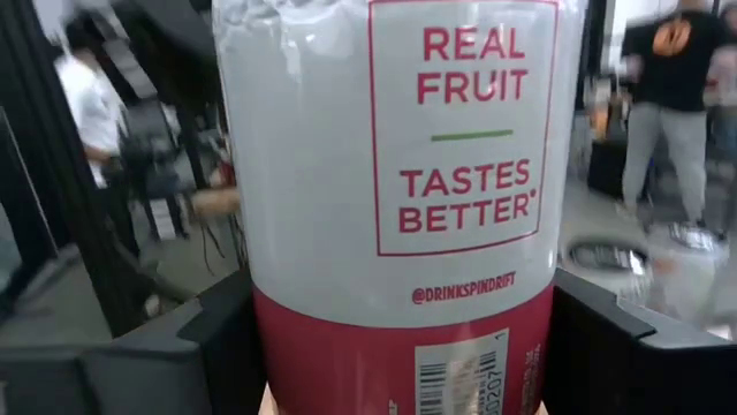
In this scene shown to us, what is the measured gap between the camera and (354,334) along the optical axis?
0.06 metres

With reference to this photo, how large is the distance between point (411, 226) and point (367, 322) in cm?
1.8

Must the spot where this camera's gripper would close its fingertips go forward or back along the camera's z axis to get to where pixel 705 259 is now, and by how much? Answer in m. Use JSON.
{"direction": "forward", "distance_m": 0.164}

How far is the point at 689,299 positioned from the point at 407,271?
33.4 centimetres

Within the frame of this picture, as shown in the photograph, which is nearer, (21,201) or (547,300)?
(547,300)

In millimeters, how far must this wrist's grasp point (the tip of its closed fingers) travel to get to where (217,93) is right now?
142

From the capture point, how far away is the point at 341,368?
6.6cm

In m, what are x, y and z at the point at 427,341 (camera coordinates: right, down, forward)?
(0.010, 0.023, 0.063)

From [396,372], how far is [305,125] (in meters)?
0.04

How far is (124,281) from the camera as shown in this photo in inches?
21.65

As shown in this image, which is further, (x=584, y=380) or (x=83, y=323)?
(x=83, y=323)

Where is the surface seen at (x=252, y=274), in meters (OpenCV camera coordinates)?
(-0.023, 0.014, 0.075)

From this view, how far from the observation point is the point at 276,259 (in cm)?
6.7

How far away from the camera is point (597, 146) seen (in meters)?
3.31

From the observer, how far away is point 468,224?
0.06m

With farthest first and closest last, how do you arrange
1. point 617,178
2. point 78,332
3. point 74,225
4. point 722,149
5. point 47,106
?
point 617,178 > point 722,149 > point 78,332 > point 74,225 > point 47,106

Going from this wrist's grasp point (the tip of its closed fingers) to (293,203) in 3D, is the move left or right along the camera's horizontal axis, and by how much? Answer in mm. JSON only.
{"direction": "left", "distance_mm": 23}

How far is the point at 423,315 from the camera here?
62 mm

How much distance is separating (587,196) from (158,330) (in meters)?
3.82

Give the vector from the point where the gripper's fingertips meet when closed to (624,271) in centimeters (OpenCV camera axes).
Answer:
(16.7, 2.8, 14.7)

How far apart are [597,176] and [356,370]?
3.91 m

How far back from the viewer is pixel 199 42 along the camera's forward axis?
175mm

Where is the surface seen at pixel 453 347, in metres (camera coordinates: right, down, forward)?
(0.015, 0.024, 0.064)

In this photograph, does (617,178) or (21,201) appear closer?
(21,201)

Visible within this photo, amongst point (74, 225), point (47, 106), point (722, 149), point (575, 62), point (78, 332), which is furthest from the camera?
point (722, 149)

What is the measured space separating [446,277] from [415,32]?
0.123 ft

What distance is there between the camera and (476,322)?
64 millimetres
